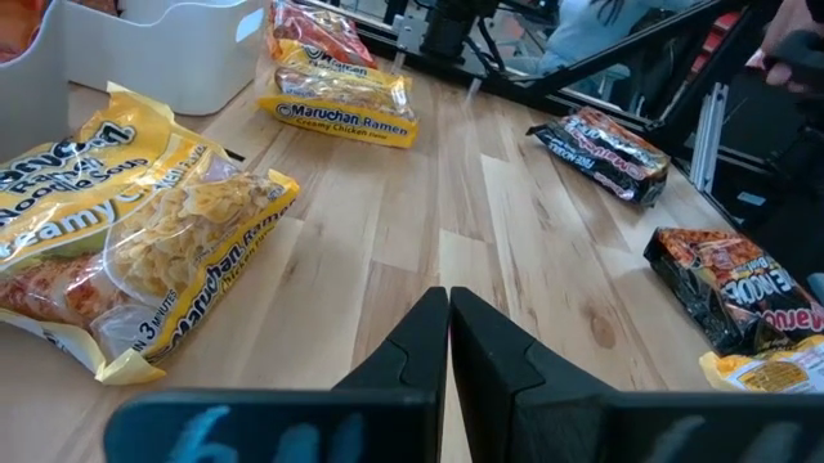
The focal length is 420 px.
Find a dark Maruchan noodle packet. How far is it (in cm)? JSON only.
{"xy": [587, 140], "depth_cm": 45.7}
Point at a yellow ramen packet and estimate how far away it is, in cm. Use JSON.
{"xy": [138, 219], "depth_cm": 16.3}
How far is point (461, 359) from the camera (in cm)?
8.9
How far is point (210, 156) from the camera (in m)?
0.216
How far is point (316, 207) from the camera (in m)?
0.270
